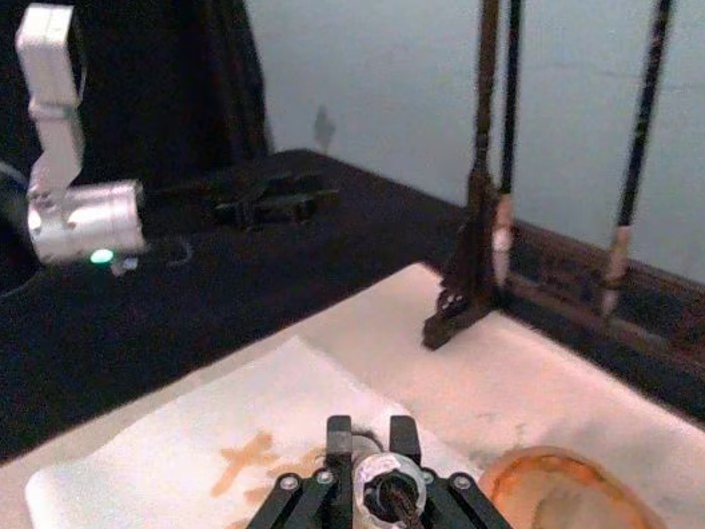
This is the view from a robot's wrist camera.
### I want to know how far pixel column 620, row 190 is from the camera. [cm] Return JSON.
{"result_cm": 48.4}

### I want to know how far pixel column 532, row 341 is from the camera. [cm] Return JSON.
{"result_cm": 42.8}

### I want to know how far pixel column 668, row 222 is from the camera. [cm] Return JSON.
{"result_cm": 45.8}

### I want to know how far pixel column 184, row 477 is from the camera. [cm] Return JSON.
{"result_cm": 34.8}

